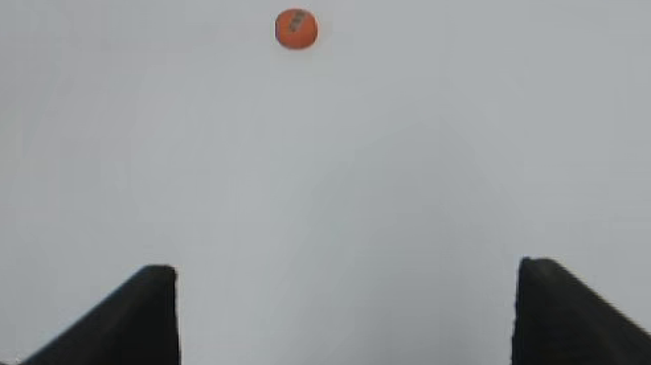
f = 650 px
| the cap located at (295, 27) left-right relation to gripper | left |
| estimated depth of the cap located at (295, 27) | 44.7 centimeters |
